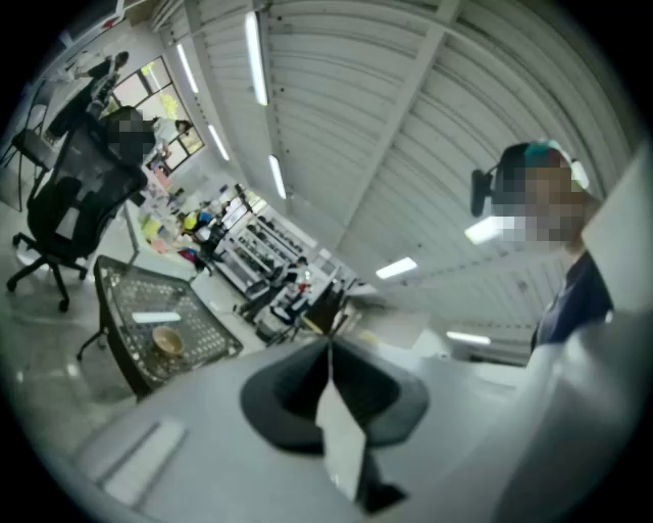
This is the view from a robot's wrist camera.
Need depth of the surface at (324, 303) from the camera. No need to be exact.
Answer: 4.9 metres.
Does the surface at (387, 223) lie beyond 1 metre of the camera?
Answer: Yes.
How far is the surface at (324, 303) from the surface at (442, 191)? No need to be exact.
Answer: 4.3 metres.
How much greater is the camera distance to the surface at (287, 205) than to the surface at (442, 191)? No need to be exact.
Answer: 2.8 metres.
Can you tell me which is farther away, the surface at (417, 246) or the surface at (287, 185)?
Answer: The surface at (287, 185).
